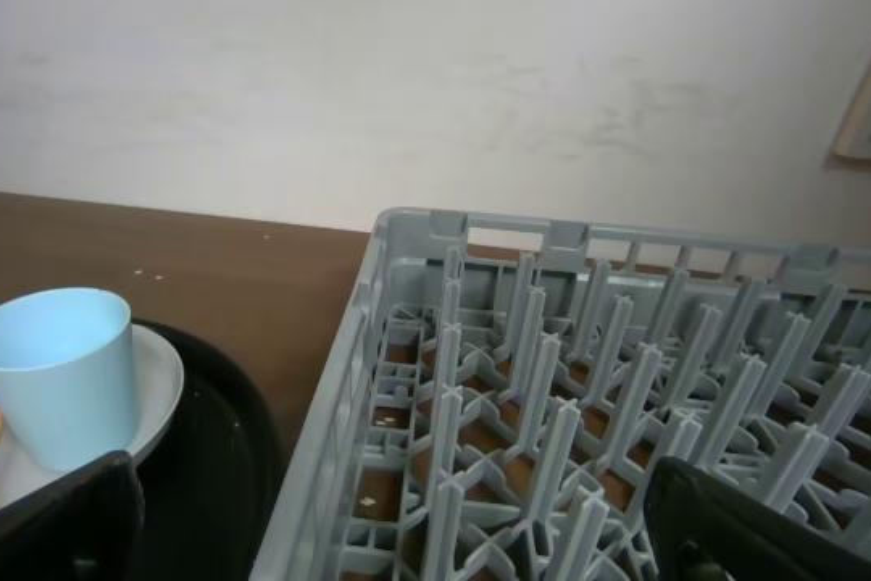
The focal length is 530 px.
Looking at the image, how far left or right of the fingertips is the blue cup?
200 mm to the left
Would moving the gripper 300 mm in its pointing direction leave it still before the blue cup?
nope
